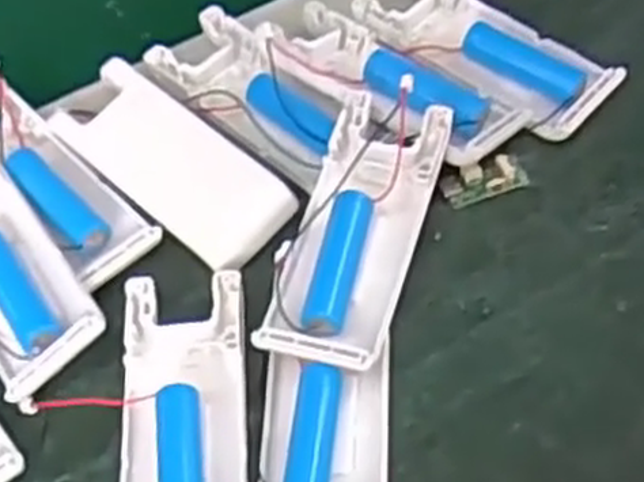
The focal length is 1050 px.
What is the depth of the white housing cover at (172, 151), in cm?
38.1
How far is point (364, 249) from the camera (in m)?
0.340
